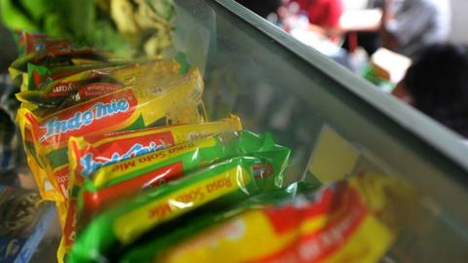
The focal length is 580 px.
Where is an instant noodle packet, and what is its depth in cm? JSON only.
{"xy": [175, 168], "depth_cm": 33.9}
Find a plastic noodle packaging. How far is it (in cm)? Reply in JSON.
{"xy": [108, 120], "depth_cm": 39.0}
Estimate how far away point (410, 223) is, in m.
0.272
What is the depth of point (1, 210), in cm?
45.9
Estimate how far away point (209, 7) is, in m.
0.428
